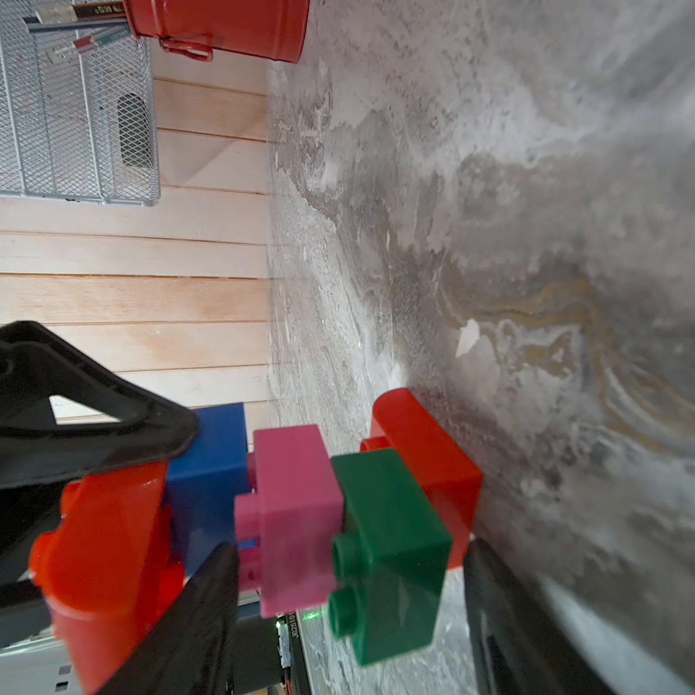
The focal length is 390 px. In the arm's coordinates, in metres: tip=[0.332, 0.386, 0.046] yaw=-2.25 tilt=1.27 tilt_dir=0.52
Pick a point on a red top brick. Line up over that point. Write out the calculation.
Red top brick: at (105, 559)
Going straight down, the gripper lands at: (479, 537)
Gap right in the picture ≈ -0.003 m
Gap up in the picture ≈ 0.010 m (as if seen from straight overhead; perspective puts the point's pixel below the landing spot)
Picture right, in the arm's axes = (cos(yaw), sin(yaw)) = (cos(-2.25), sin(-2.25)) = (-0.628, -0.778)
Picture up, in the arm's axes = (-sin(yaw), cos(yaw)) = (0.778, -0.628)
Move = gap right * picture right + gap up * picture up = -0.003 * (-0.628, -0.778) + 0.010 * (0.778, -0.628) = (0.010, -0.004) m
Goal = tip + move = (0.332, 0.386) + (0.010, -0.004) = (0.342, 0.382) m
Length of the move = sqrt(0.010^2 + (-0.004)^2) = 0.011 m
Lined up before moving (within 0.02 m)? 0.011 < 0.02, so yes
